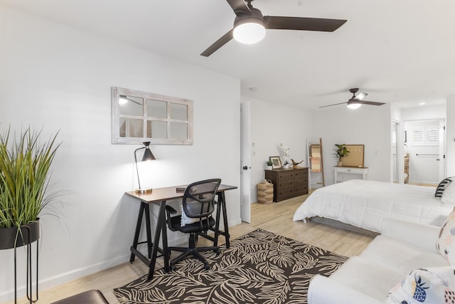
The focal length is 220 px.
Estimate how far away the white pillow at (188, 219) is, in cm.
235.0
